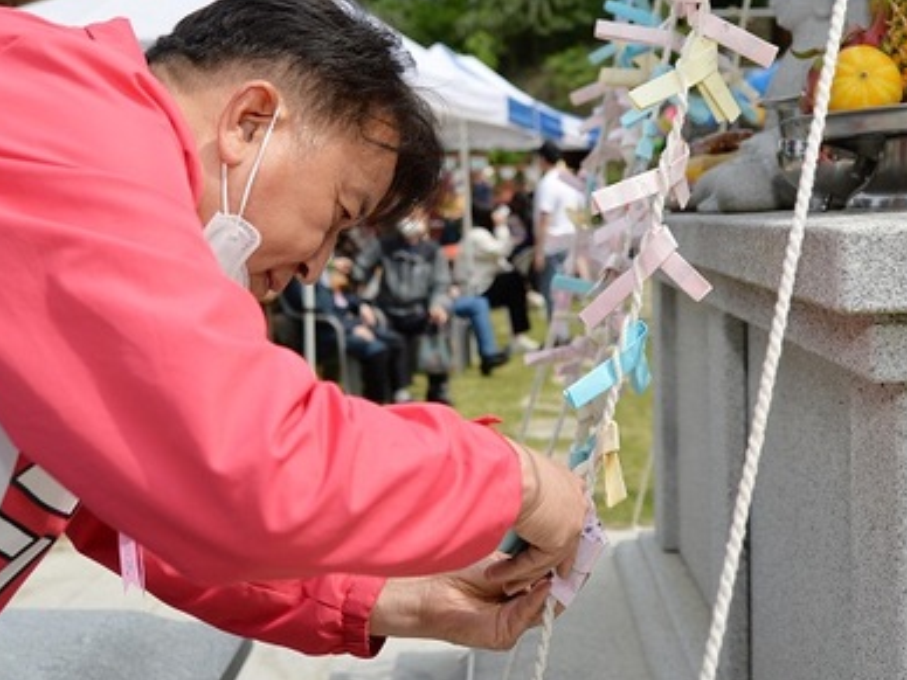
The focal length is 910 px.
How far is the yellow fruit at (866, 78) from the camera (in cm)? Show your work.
Endpoints: (832, 83), (903, 83)
Real span ~ 7.6 cm
Span in pixels = 903 - 832 = 71 px
Depth = focal length * real span / span in pixels = 910 * 7.6 / 71 = 97.4 cm
